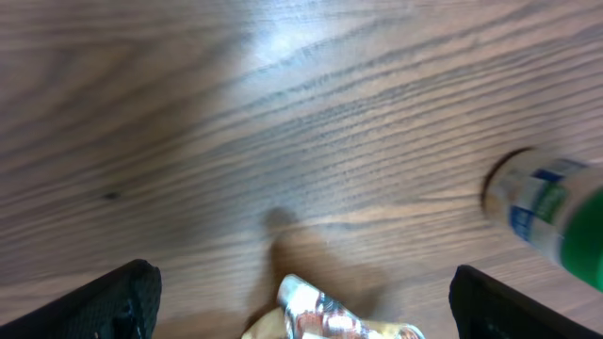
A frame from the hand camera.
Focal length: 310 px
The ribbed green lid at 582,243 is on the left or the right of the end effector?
right
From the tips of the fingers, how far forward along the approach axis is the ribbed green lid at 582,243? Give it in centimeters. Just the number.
6.0
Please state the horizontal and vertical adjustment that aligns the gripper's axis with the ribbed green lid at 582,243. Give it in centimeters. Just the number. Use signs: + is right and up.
[15.3, -3.6]
